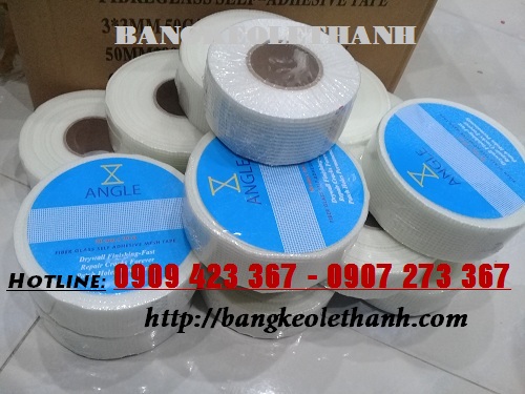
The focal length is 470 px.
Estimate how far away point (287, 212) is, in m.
0.347
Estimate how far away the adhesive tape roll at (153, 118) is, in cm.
44.9
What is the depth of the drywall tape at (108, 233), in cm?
38.3
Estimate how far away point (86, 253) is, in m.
0.357
